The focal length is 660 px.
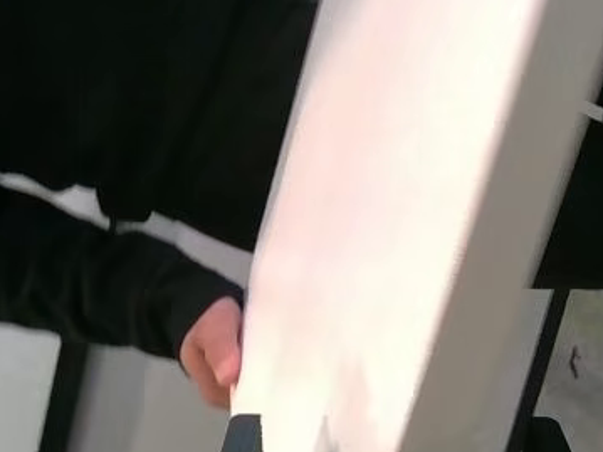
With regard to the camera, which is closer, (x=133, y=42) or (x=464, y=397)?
(x=464, y=397)

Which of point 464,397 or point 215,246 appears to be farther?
point 215,246

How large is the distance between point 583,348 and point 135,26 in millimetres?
1207

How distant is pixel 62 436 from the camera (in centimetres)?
136.7

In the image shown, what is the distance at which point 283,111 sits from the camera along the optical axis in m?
0.547

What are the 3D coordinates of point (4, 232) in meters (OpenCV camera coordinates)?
(-0.241, 0.006, 0.554)

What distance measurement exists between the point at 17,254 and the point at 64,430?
94.6 centimetres

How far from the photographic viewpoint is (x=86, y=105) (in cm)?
53.5

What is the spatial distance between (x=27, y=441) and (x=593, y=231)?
1.191 meters

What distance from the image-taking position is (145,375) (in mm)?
1387

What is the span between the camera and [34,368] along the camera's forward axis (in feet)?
4.417

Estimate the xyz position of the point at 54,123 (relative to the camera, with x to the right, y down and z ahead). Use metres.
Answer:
(-0.195, -0.081, 0.545)

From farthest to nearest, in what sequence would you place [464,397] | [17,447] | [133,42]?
1. [17,447]
2. [133,42]
3. [464,397]

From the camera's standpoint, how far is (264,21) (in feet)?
1.723

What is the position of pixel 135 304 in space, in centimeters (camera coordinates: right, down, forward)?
(-12.9, 6.2, 52.2)

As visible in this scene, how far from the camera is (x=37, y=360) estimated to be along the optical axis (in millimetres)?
1346

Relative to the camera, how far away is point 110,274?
0.540 meters

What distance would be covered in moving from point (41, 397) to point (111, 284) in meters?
0.947

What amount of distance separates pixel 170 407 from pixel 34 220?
92.8cm

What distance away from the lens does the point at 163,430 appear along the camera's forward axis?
1405 mm

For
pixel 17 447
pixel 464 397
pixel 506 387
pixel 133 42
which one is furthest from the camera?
pixel 506 387

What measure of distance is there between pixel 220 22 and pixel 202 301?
0.212 metres
